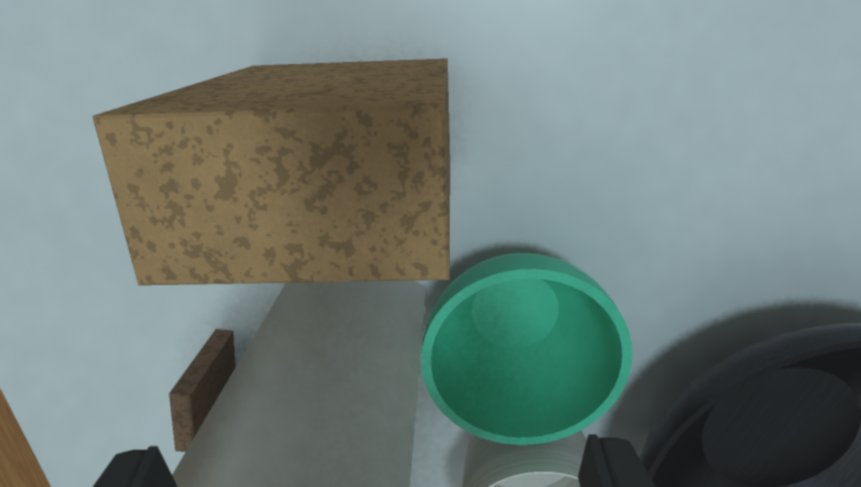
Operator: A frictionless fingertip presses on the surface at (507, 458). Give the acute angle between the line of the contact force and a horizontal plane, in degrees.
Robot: 2 degrees
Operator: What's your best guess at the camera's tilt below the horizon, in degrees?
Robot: 67 degrees
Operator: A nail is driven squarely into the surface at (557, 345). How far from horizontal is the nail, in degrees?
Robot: 44 degrees
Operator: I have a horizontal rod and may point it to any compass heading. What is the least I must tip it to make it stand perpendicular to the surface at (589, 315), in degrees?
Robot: 31 degrees
